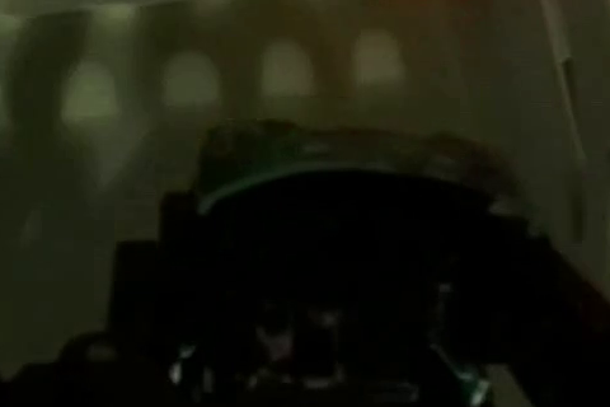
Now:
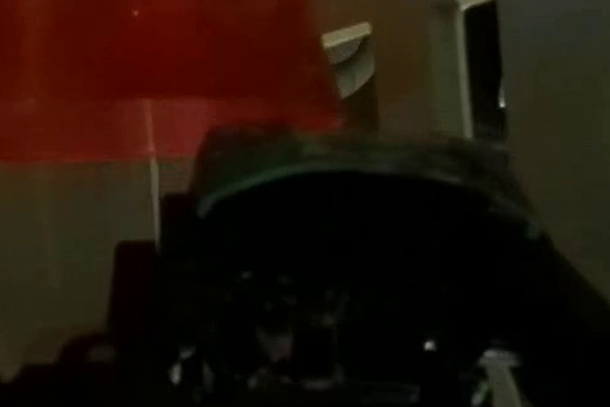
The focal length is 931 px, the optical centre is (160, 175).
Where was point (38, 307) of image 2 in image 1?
[459, 137]
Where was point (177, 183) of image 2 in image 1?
[578, 3]
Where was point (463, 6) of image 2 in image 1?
out of view
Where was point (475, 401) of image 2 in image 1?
on the gripper
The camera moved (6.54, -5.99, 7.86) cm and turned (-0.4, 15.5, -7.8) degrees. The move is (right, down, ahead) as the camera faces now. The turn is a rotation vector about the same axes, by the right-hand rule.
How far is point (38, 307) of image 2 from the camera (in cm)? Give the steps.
In image 1: (459, 137)
Lens distortion: small
With the camera's turn undone = (459, 137) rotated by (0.4, -15.5, 7.8) degrees = (201, 155)
Shift in x = 201 - 38 = 163 px
Pixels from centre = 201 - 160 = 41 px
Depth = (focal length × move right - pixels from centre × move ahead) / shift = (931 × 6.54 - 41 × 7.86) / 163 = (6088.74 - 322.26) / 163 = 5766.48 / 163 = 35.4 cm
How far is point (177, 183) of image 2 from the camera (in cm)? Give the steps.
In image 1: (578, 3)
Lens distortion: small
With the camera's turn undone = (578, 3) rotated by (0.4, -15.5, 7.8) degrees = (321, 48)
Shift in x = 321 - 177 = 144 px
Pixels from centre = 321 - 160 = 161 px
Depth = (focal length × move right - pixels from centre × move ahead) / shift = (931 × 6.54 - 161 × 7.86) / 144 = (6088.74 - 1265.46) / 144 = 4823.28 / 144 = 33.5 cm
